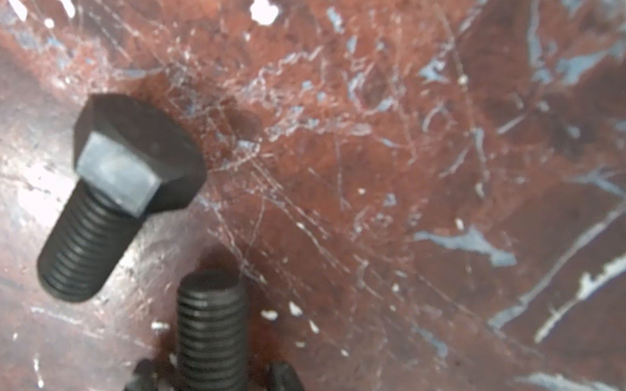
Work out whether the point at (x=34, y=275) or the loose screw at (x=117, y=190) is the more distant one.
point at (x=34, y=275)

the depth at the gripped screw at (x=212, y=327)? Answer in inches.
3.1

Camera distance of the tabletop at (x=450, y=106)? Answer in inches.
3.6

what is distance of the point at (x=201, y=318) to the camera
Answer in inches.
3.1

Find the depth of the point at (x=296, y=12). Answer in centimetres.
8.1

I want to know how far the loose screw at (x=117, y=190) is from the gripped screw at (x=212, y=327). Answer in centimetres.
3.3

